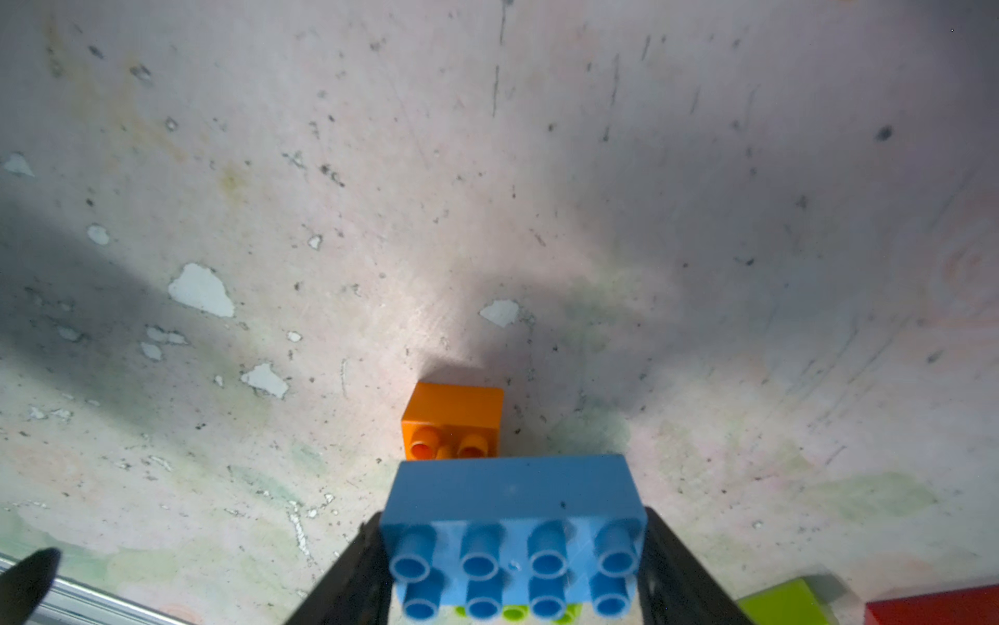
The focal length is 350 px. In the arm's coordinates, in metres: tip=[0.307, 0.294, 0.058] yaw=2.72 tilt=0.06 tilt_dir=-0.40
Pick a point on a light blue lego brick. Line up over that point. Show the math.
Light blue lego brick: pixel (514, 498)
Spot straight below the gripper: (506, 523)
Offset right in the image ≈ 0.002 m
Offset up in the image ≈ 0.016 m
Image right, in the arm's axes = (cos(yaw), sin(yaw)) = (cos(2.72), sin(2.72)) = (-0.912, 0.409)
Image up, in the arm's axes = (-sin(yaw), cos(yaw)) = (-0.409, -0.912)
Move = offset right * image right + offset up * image up = 0.002 * (-0.912, 0.409) + 0.016 * (-0.409, -0.912) = (-0.008, -0.014) m
Target = tip + move = (0.307, 0.294) + (-0.008, -0.014) = (0.299, 0.280) m
Length of the move = sqrt((-0.008)^2 + (-0.014)^2) = 0.016 m
Lined up before moving (within 0.02 m)? 0.016 < 0.02, so yes
